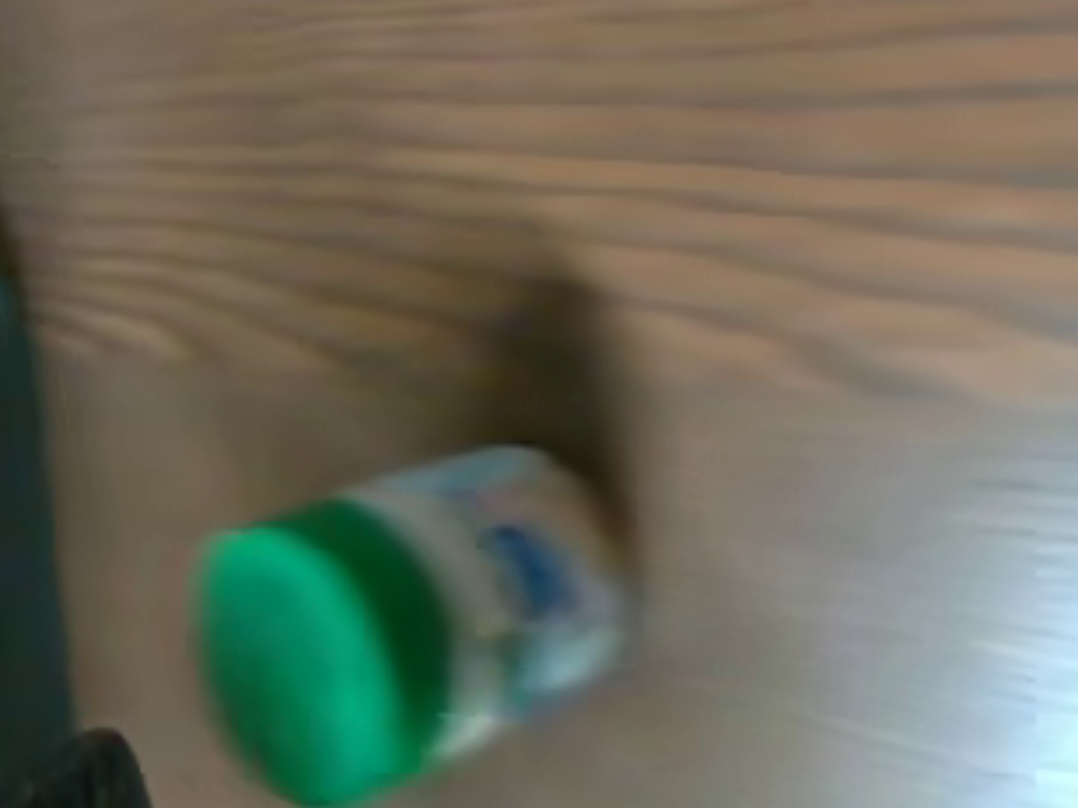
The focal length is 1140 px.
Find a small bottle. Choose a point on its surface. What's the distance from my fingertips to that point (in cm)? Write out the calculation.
Where the fingertips would meet: at (687, 807), depth ≈ 9.5 cm
Small bottle: at (414, 606), depth ≈ 23.2 cm
Ahead = object depth − fingertip depth = 23.2 − 9.5 = 13.7 cm
Right of the fingertips ≈ -5.6 cm
Down from the fingertips ≈ 0.9 cm
Straight-line distance = √(ahead² + right² + down²) = √(13.7² + (-5.6)² + 0.9²) = 14.8 cm
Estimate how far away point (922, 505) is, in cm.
24.5
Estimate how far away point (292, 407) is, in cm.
36.3
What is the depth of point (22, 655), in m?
0.462
